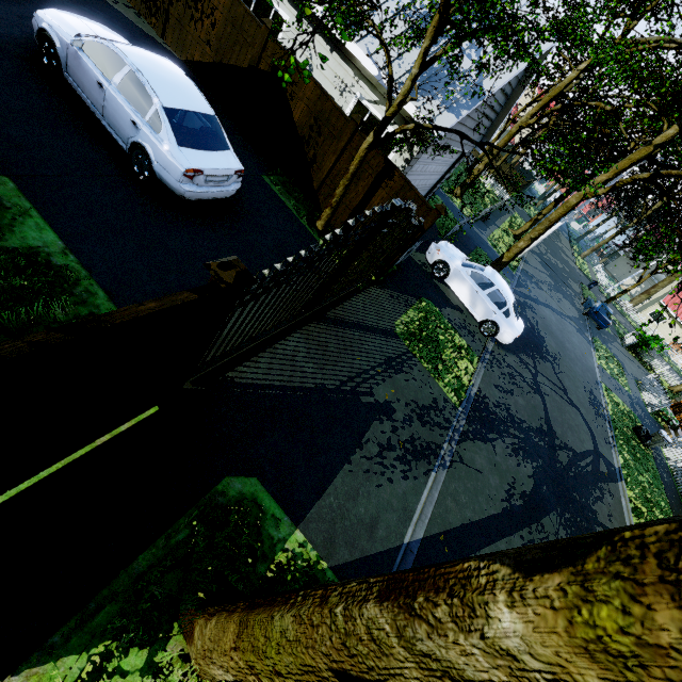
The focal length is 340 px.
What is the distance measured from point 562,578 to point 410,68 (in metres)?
11.2

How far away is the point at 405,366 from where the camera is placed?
8.37 metres

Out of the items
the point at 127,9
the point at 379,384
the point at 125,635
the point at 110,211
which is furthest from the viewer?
the point at 127,9

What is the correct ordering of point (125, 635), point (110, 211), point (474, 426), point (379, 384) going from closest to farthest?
point (125, 635)
point (110, 211)
point (379, 384)
point (474, 426)

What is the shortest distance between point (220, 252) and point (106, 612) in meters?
5.48

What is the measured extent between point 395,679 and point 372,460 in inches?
184

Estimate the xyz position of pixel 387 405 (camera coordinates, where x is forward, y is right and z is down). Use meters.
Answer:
(7.18, 0.98, 1.36)

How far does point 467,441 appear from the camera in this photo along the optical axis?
830 centimetres

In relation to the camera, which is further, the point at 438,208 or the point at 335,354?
the point at 438,208

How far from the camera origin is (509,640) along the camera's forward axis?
1.11 m

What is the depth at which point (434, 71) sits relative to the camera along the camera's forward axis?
29.4 ft

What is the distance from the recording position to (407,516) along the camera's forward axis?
600 cm

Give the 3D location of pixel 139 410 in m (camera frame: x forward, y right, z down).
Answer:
(4.04, -2.39, 0.83)

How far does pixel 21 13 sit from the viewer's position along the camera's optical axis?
7.10 metres

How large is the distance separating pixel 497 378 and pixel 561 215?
799cm

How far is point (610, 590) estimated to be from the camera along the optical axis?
0.95 m

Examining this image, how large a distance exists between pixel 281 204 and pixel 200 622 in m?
8.47

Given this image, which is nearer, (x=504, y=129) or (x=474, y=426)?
(x=474, y=426)

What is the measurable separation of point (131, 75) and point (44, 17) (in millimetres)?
1427

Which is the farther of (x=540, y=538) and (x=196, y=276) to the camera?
(x=540, y=538)

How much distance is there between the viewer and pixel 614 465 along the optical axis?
12984 mm

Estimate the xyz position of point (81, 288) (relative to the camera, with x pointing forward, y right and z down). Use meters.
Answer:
(4.67, -3.56, -0.72)

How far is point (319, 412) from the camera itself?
5984 millimetres
